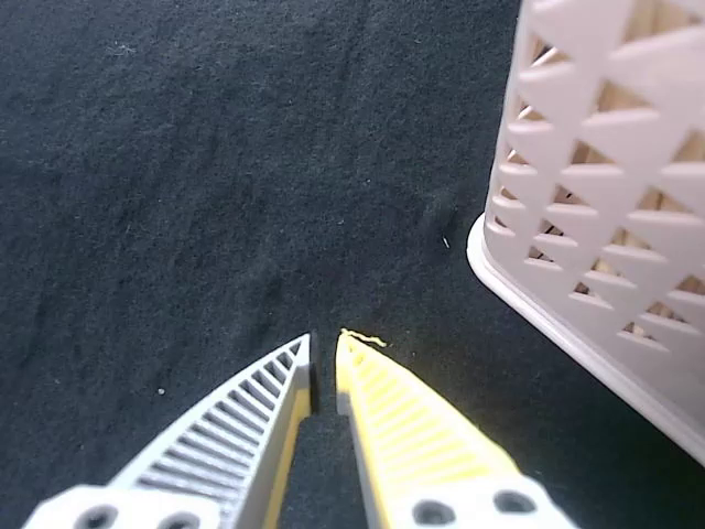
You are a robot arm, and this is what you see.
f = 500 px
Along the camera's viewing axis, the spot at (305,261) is 7 inches out.
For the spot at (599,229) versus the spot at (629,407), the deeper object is the spot at (629,407).
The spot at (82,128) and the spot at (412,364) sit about 7 inches from each other.
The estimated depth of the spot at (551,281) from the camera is 6 inches.
